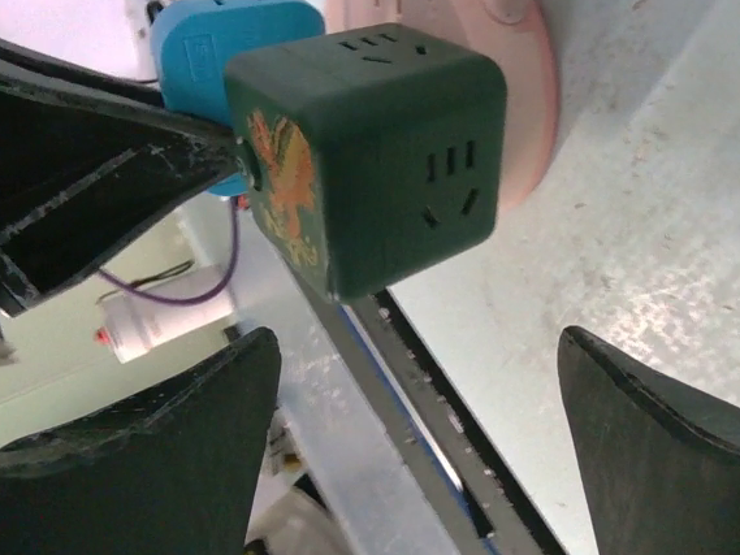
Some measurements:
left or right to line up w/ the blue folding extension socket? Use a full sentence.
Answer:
Measured against the claw, the blue folding extension socket lies left.
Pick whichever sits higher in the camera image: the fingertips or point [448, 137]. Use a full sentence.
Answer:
Point [448, 137] is higher in the camera image.
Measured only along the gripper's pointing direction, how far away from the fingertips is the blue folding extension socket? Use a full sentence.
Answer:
In the pointing direction, the distance still to close between the jaws and the blue folding extension socket is 8.1 centimeters.
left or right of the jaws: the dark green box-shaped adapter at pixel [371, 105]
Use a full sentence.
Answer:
Relative to my fingers, the dark green box-shaped adapter is on my left.
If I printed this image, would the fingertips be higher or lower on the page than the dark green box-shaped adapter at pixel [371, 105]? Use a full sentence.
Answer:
In the image, the fingertips appear lower than the dark green box-shaped adapter at pixel [371, 105].
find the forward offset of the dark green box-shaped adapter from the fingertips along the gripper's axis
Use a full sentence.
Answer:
In the gripper's forward direction, the gap from the tips to the dark green box-shaped adapter measures 2.7 centimeters.
